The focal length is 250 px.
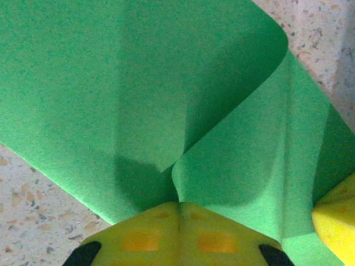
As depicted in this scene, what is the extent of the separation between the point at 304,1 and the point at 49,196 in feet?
0.40

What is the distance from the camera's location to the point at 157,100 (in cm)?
8.8

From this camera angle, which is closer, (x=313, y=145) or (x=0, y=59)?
(x=0, y=59)

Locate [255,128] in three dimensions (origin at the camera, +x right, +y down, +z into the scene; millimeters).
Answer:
(31, -2, 98)

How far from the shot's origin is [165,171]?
9.2cm

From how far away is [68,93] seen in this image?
8.1 cm

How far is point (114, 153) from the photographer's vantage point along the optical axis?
8.7cm

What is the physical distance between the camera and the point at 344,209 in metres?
0.10

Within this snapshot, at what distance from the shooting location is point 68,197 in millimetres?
85

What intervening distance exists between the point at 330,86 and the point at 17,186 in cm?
12.6

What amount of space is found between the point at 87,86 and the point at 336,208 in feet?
0.34

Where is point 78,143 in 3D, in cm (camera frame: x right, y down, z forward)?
(-3.3, 0.4, 8.3)

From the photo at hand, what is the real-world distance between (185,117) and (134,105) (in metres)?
0.02

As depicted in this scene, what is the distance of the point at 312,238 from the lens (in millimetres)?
115

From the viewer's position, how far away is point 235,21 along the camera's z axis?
0.09 metres

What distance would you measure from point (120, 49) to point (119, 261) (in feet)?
0.21

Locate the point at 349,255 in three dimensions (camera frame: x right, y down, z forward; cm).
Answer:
(6.5, 4.7, 9.7)

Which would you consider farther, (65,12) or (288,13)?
(288,13)

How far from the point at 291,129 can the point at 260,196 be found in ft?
0.10

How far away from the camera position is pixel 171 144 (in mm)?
91
